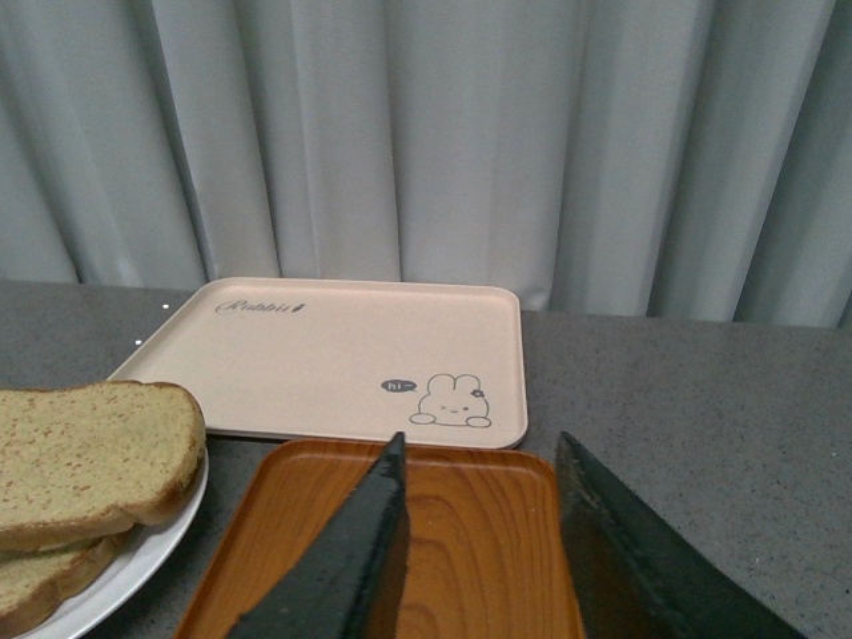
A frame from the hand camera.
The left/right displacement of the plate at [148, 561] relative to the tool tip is 17 centimetres to the left.
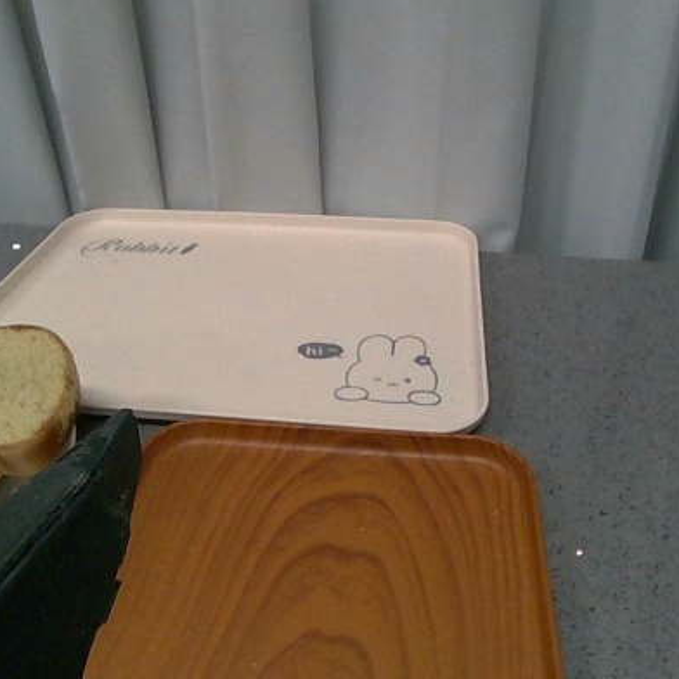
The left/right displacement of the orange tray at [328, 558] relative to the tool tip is 2 centimetres to the left.
